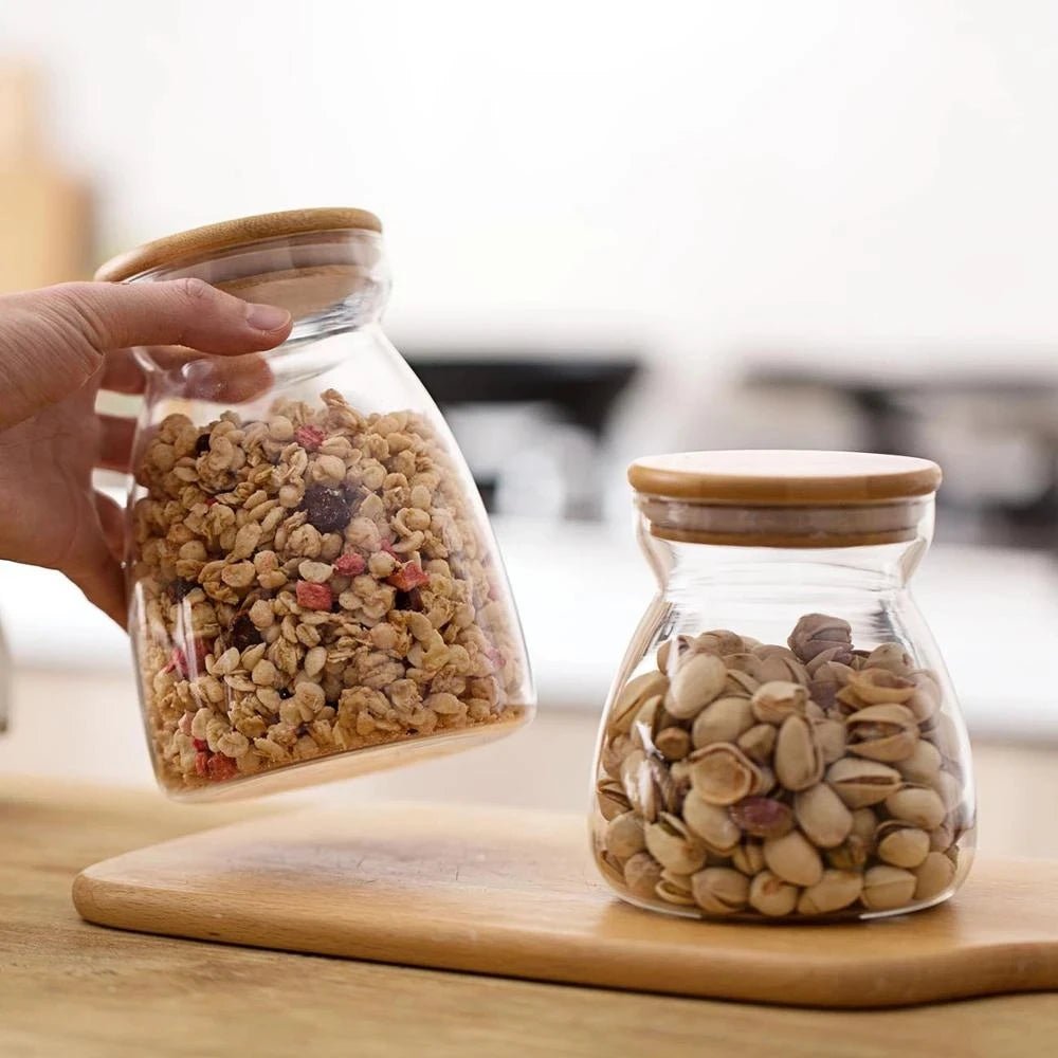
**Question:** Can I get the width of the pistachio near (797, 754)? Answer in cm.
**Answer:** 1.1 cm

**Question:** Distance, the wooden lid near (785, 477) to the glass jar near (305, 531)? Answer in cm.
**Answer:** 14.3 cm

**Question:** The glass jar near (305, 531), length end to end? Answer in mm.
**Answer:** 165 mm

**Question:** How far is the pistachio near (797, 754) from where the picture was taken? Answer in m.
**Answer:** 0.604 m

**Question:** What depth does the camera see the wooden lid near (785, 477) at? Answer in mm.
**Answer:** 615 mm

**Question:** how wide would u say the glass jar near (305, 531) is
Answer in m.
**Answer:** 0.105 m

